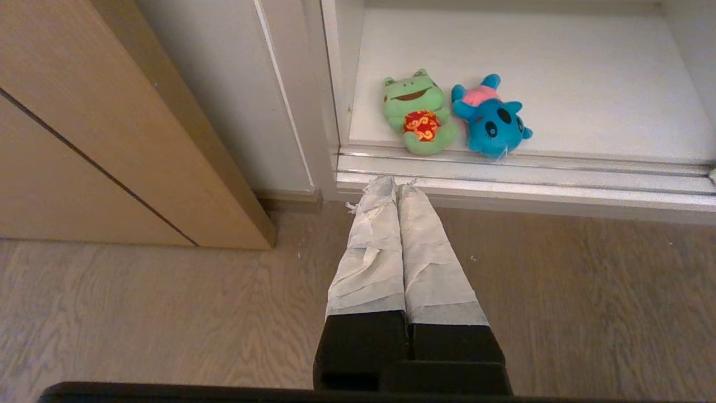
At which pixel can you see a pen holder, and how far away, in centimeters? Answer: I don't see any pen holder in this image.
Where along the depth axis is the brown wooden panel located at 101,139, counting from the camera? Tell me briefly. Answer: 39.1 cm or so.
